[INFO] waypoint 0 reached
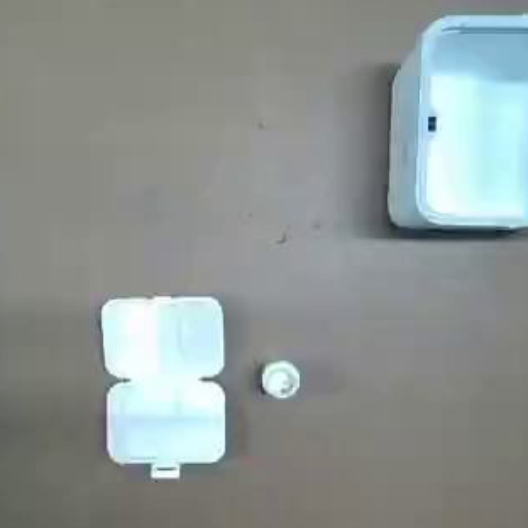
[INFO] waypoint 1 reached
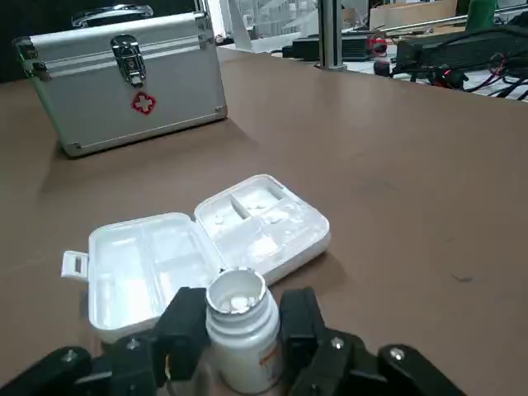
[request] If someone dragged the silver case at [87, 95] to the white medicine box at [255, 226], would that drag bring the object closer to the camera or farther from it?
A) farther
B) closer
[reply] B)
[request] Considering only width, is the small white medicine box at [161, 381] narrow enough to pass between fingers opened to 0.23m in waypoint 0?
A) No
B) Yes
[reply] B)
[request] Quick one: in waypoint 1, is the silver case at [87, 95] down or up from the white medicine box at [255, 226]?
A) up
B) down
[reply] A)
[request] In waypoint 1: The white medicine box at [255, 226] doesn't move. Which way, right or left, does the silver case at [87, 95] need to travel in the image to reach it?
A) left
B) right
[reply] B)
